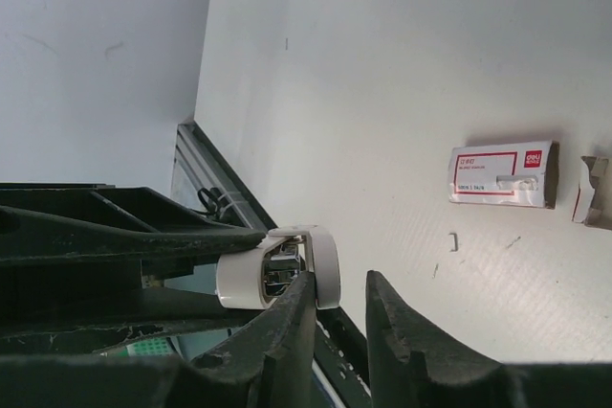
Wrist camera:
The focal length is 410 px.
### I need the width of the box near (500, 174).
around 36 millimetres

